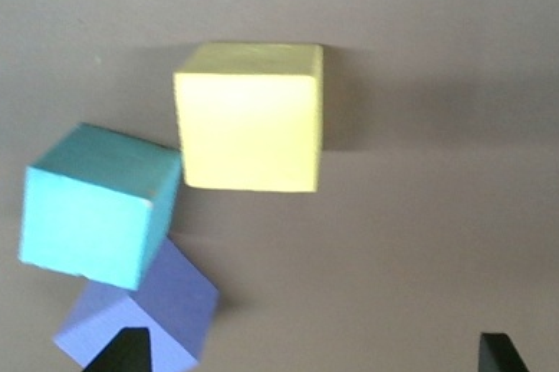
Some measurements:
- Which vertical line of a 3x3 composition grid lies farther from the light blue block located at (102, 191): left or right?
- right
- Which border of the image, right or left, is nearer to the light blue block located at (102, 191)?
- left
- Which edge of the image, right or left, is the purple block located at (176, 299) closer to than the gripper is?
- left
